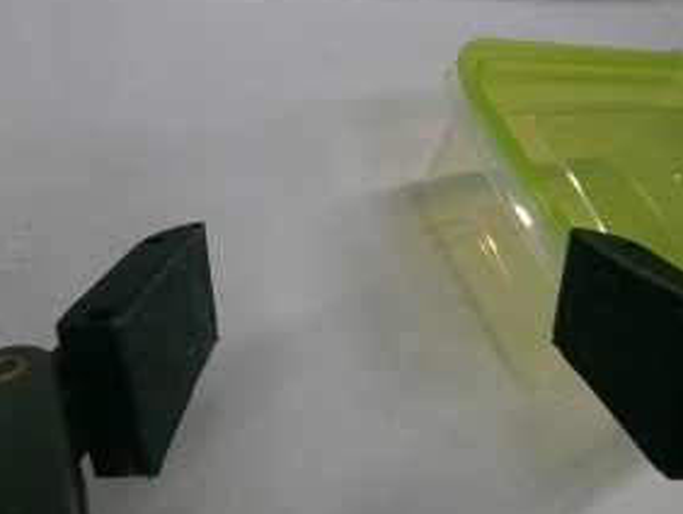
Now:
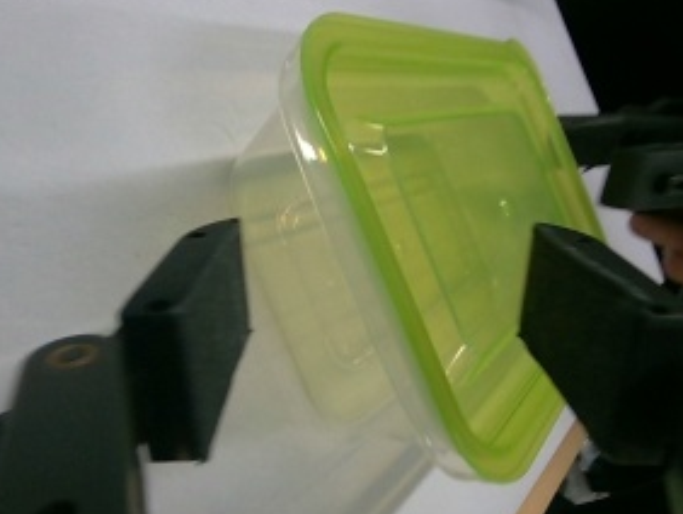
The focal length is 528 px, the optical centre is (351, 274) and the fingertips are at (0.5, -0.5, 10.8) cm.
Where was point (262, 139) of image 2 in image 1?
[440, 158]
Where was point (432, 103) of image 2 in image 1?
[595, 103]
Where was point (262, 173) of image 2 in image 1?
[450, 188]
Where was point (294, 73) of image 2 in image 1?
[455, 87]
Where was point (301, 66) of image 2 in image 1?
[460, 81]
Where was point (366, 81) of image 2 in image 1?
[523, 88]
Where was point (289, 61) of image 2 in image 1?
[448, 78]
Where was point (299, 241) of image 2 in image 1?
[486, 238]
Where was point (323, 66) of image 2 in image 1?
[477, 77]
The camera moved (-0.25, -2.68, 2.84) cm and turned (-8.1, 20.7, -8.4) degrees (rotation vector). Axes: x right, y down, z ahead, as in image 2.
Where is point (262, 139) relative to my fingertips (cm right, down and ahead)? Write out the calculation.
Same point in image 1: (440, 158)
Lens distortion: small
Without the rotation = (440, 158) rotated by (8.1, -20.7, 8.4) degrees = (270, 77)
Disparity in y = 77 − 139 = -62 px
Pixels from centre = 77 − 274 = -197 px
Depth = (focal length × move down − pixels from centre × move ahead) ÷ disparity = (528 × (-2.68) − (-197) × 2.84) ÷ (-62) = (-1415.04 − (-559.48)) ÷ (-62) = -855.56 ÷ (-62) = 13.8 cm
Right of the camera = (x − centre x) × depth ÷ focal length = (262 − 351) × 13.8 ÷ 528 = -2.3 cm
Down from the camera = (y − centre y) × depth ÷ focal length = (139 − 274) × 13.8 ÷ 528 = -3.5 cm
From the fingertips = (right, down, depth) − fingertips = (-2.3, -3.5, 13.8) − (0.5, -0.5, 10.8) = (-2.8, -3.0, 3.0) cm
Would closing now pinch that exact spot? no
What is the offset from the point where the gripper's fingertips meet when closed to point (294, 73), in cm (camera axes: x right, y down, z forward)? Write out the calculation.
Same point in image 1: (455, 87)
Lens distortion: small
Without the rotation = (455, 87) rotated by (8.1, -20.7, 8.4) degrees = (296, 5)
Disparity in y = 5 − 73 = -68 px
Pixels from centre = 5 − 274 = -269 px
Depth = (focal length × move down − pixels from centre × move ahead) ÷ disparity = (528 × (-2.68) − (-269) × 2.84) ÷ (-68) = (-1415.04 − (-763.96)) ÷ (-68) = -651.08 ÷ (-68) = 9.6 cm
Right of the camera = (x − centre x) × depth ÷ focal length = (294 − 351) × 9.6 ÷ 528 = -1.0 cm
Down from the camera = (y − centre y) × depth ÷ focal length = (73 − 274) × 9.6 ÷ 528 = -3.7 cm
From the fingertips = (right, down, depth) − fingertips = (-1.0, -3.7, 9.6) − (0.5, -0.5, 10.8) = (-1.5, -3.2, -1.2) cm
Would closing now pinch that exact spot? no
